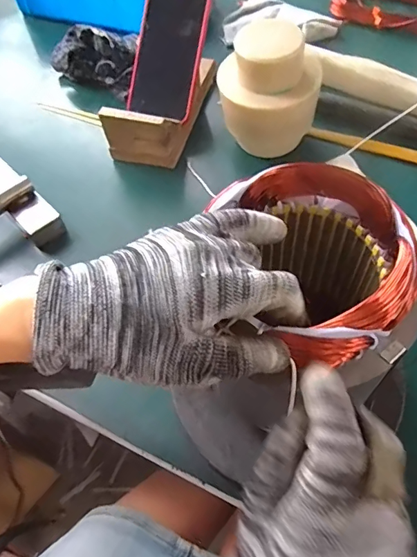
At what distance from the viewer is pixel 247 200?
0.301 metres

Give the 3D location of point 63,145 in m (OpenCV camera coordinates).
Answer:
(-0.179, -0.164, 0.561)

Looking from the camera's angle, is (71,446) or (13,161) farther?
(71,446)

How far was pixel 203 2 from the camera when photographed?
54.2 cm

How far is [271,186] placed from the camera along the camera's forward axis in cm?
29.8

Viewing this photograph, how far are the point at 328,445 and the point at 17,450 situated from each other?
3.442 ft

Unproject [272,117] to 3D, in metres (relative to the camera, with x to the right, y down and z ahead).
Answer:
(0.069, -0.172, 0.478)

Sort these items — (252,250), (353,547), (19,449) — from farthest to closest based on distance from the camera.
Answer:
(19,449)
(252,250)
(353,547)

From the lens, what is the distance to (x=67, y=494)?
101.7 centimetres

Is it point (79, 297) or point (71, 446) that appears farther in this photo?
point (71, 446)

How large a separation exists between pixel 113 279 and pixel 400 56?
669mm

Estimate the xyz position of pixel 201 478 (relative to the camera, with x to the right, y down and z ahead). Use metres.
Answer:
(-0.005, 0.163, 0.361)

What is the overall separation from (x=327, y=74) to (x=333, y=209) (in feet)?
1.156

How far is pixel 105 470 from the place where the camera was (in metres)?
1.035

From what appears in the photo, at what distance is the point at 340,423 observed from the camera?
181mm

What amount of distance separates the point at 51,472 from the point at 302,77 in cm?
98.1

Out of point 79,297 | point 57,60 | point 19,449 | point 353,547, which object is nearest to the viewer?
point 353,547

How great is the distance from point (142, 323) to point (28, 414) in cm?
99.6

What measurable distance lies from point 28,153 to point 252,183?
375 mm

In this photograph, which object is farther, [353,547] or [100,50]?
[100,50]

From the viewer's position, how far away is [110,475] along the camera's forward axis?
40.56 inches

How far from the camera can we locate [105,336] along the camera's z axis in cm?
20.9

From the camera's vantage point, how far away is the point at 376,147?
542mm
